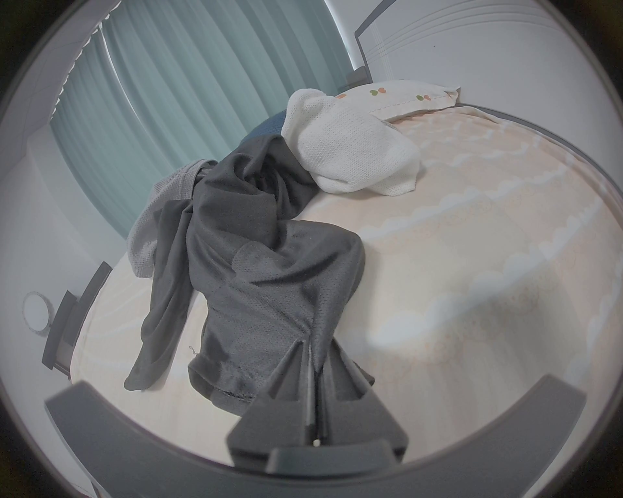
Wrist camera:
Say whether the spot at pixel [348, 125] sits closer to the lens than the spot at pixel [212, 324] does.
nope
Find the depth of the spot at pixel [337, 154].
5.9 inches
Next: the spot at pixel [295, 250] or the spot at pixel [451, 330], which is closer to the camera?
the spot at pixel [451, 330]
